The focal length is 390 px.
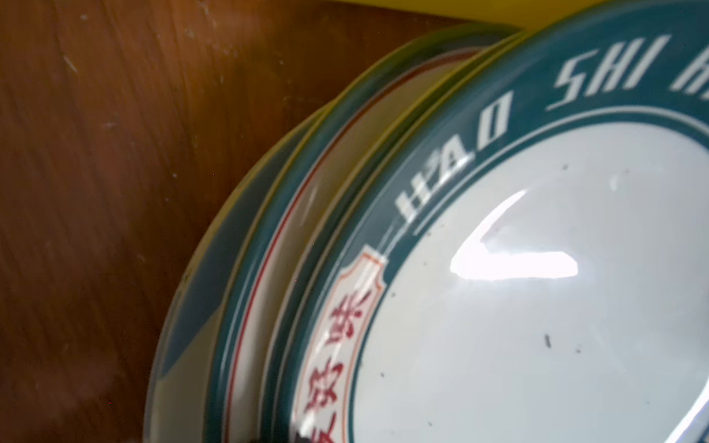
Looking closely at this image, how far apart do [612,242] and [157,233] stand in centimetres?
13.4

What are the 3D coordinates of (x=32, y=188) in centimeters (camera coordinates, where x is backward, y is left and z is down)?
(-7.8, 7.4, -0.7)

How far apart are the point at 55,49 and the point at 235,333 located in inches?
2.86

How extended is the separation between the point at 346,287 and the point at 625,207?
0.304 ft

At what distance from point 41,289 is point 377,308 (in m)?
0.083

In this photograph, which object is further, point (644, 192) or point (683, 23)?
point (644, 192)

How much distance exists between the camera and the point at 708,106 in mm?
125

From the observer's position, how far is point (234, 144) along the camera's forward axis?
108mm

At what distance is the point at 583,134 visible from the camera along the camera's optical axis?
115 mm

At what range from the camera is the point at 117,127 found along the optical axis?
0.088 meters

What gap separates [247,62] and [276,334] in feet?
0.237

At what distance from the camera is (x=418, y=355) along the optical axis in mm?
113

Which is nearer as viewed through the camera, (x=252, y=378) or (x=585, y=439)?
(x=252, y=378)

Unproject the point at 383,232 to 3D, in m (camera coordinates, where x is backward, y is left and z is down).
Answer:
(-0.088, -0.005, 0.003)

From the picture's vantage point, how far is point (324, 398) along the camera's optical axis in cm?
9.8

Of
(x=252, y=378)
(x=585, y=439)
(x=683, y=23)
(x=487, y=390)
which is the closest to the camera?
(x=252, y=378)

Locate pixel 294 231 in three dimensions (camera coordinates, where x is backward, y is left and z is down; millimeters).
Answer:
(-82, 13, 2)

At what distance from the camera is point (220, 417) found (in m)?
0.077

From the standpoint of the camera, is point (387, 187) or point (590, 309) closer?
point (387, 187)

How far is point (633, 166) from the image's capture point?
0.418 feet

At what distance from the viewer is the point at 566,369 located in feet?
0.456

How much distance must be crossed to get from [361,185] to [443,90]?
0.025 meters

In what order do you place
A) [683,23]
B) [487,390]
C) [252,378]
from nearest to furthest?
[252,378], [683,23], [487,390]
